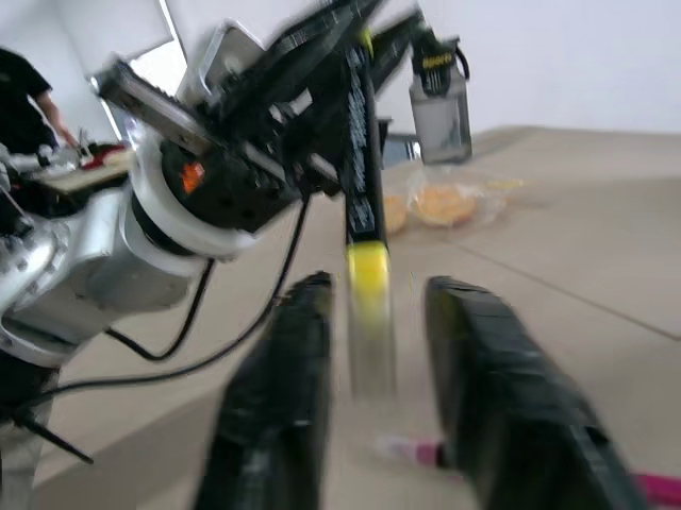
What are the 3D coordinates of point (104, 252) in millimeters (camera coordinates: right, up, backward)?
(-105, 1, -190)

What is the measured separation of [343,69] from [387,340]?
9.3cm

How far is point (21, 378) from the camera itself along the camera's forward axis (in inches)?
8.31

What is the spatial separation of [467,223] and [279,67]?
344 millimetres

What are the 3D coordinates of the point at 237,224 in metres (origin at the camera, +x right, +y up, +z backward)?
(-0.040, 0.012, -0.175)

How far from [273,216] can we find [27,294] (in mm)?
127

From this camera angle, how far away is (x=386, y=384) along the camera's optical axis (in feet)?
0.296

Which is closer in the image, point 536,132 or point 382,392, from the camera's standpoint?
point 382,392

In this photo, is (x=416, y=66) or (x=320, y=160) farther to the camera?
(x=416, y=66)

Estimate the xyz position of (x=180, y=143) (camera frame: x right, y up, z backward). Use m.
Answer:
(-0.055, 0.040, -0.150)

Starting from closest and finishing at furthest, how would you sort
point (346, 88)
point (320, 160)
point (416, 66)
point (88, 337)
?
1. point (346, 88)
2. point (320, 160)
3. point (88, 337)
4. point (416, 66)

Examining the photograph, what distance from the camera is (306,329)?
71mm

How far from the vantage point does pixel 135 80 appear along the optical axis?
134 mm

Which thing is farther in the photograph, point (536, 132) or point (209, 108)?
point (536, 132)

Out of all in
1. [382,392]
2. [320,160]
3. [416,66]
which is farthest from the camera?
[416,66]

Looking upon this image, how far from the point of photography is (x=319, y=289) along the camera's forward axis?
0.089 metres

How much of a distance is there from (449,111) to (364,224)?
0.570m

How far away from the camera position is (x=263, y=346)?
2.69 inches

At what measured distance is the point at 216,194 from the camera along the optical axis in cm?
16.0

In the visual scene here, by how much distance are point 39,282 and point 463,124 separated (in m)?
0.571

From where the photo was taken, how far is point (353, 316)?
9.6 centimetres

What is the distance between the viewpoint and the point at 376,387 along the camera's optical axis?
90mm

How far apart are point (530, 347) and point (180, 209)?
14.2 cm
